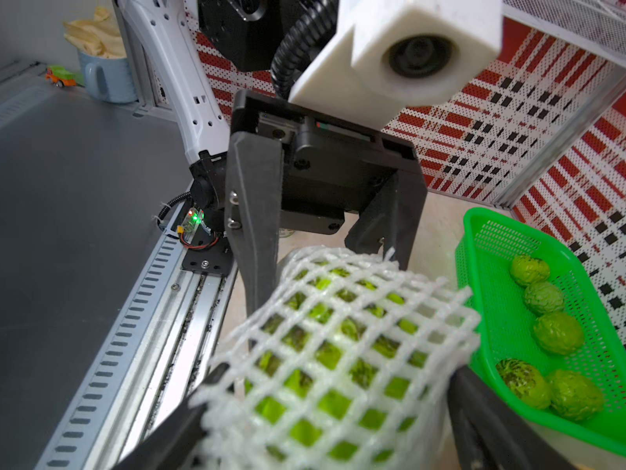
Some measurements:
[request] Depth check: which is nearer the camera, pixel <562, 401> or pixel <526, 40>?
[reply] pixel <562, 401>
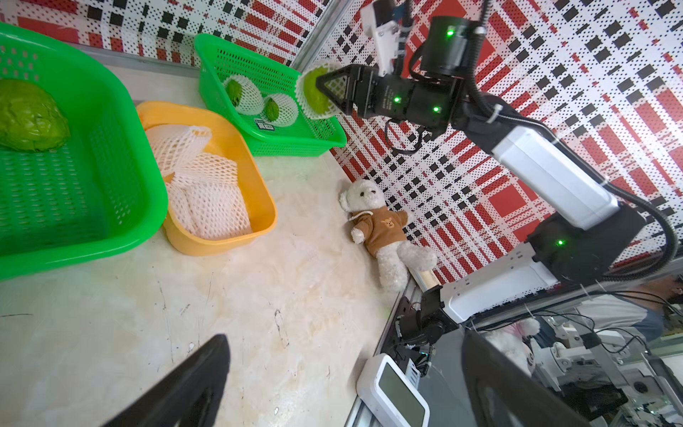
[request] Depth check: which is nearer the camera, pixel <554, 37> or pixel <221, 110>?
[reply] pixel <221, 110>
